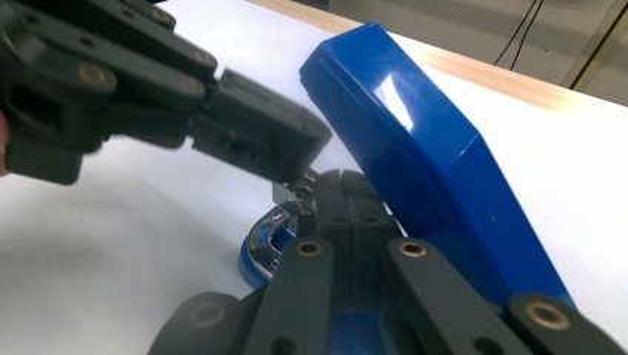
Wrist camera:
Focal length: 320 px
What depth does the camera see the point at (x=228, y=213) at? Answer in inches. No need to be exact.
Maybe 6 in.
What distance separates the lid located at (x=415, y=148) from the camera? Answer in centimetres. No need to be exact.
Close to 7 cm.
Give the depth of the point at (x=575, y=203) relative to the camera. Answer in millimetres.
The depth is 170 mm.
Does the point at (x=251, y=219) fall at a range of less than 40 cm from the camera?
yes
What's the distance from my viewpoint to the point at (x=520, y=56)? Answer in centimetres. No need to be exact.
The camera is 115 cm from the point at (x=520, y=56).
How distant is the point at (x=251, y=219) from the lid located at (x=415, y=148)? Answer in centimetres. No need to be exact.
Around 11 cm.
